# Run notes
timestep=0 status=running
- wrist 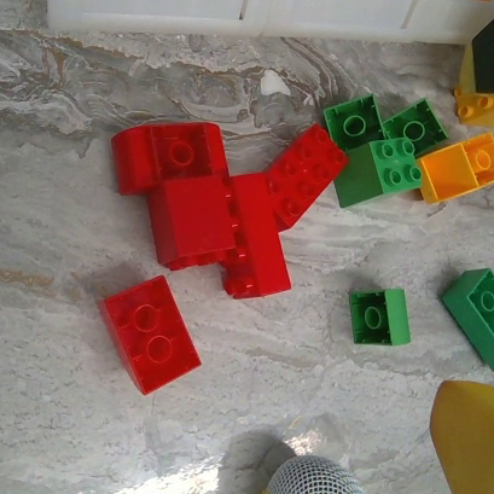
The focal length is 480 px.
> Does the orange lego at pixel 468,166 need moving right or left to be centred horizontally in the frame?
left
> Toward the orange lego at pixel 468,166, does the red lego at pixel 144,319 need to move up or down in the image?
up
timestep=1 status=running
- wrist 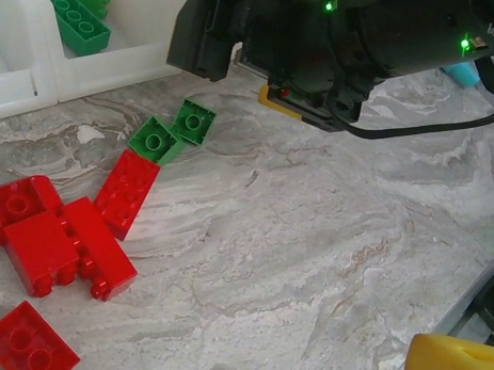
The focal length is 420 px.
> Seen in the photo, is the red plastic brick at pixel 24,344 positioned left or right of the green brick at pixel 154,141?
left
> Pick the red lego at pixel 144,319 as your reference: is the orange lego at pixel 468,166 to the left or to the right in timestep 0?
right
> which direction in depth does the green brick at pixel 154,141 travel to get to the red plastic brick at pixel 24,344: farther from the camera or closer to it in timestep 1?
closer
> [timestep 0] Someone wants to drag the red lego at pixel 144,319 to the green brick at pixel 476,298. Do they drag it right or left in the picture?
right
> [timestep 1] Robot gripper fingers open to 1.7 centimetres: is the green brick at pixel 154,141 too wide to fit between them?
yes
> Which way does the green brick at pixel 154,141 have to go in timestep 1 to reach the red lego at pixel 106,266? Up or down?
down
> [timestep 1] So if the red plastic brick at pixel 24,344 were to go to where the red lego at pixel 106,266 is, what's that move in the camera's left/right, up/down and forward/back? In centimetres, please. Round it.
right: 4 centimetres, up: 4 centimetres and forward: 3 centimetres
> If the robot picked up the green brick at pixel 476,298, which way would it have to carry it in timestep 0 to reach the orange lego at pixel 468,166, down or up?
up
